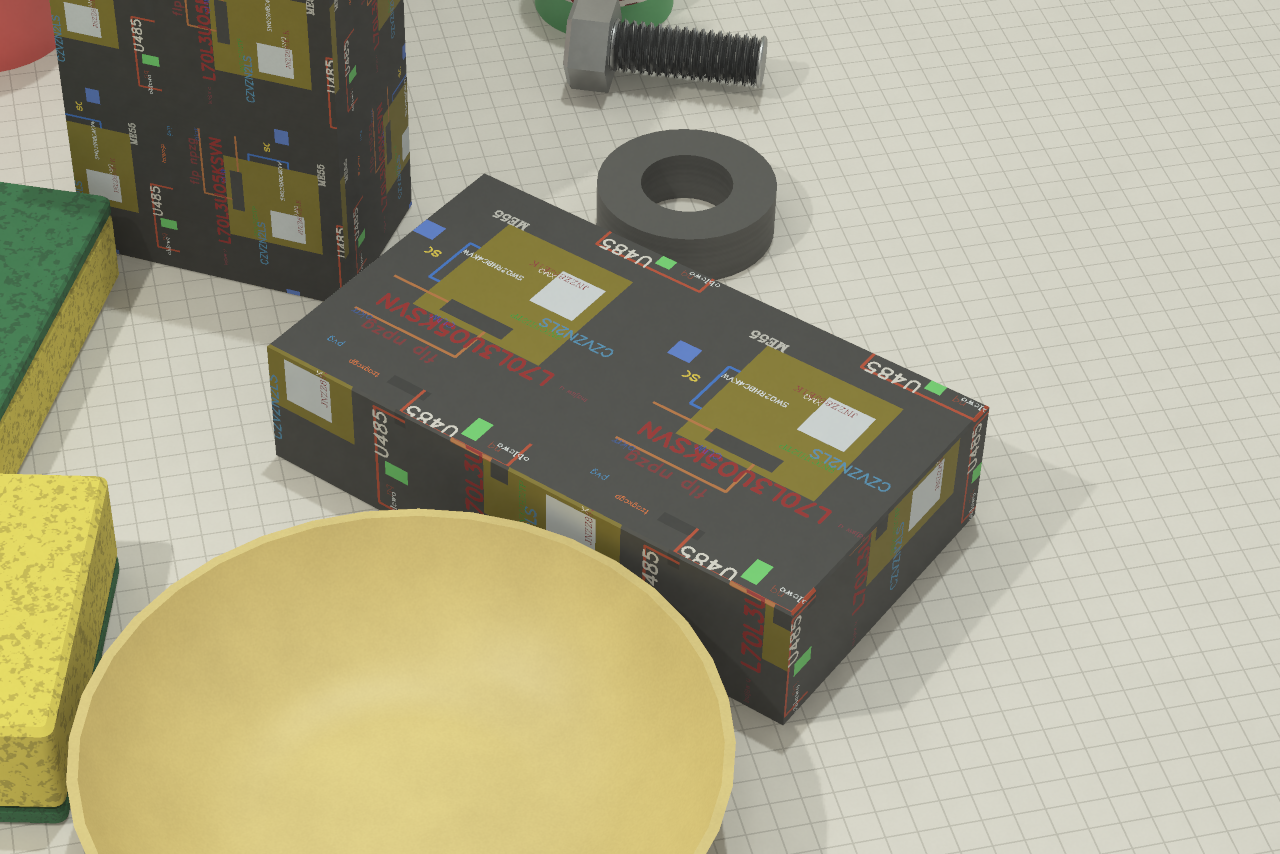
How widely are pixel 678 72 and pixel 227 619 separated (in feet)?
1.06

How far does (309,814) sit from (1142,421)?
309mm

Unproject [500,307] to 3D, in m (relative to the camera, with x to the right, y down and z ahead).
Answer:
(-0.044, -0.037, 0.906)

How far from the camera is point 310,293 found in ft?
3.21

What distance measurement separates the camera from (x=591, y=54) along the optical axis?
1054 millimetres

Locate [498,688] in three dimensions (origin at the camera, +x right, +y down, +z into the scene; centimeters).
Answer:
(-4.1, 7.6, 84.2)

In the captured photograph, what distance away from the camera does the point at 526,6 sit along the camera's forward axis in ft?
3.65

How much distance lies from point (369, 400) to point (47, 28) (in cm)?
27.8

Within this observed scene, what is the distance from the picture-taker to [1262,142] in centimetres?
105.8

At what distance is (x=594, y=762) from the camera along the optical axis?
0.82 m

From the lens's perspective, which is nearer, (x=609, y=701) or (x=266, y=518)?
(x=609, y=701)

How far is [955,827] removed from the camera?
2.677 ft

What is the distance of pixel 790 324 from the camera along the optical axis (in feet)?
2.96

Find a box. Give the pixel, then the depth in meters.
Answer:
[635, 428], 0.866 meters

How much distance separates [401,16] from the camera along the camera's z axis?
962 mm

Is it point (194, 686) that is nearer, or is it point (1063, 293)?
point (194, 686)

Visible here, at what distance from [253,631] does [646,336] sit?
0.509 feet
